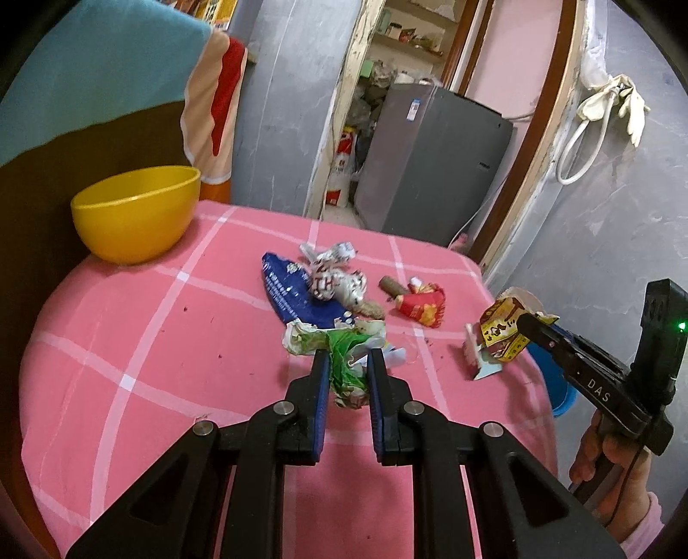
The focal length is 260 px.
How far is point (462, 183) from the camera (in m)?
1.08
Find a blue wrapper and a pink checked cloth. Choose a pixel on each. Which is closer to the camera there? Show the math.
Blue wrapper: at (285, 278), depth ≈ 21.2 cm
Pink checked cloth: at (132, 354), depth ≈ 12.6 cm
Depths: 12.6 < 21.2
Closer to the camera: pink checked cloth
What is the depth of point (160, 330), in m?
0.15
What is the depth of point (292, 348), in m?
0.13
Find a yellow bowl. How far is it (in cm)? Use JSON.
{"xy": [132, 216], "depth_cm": 14.2}
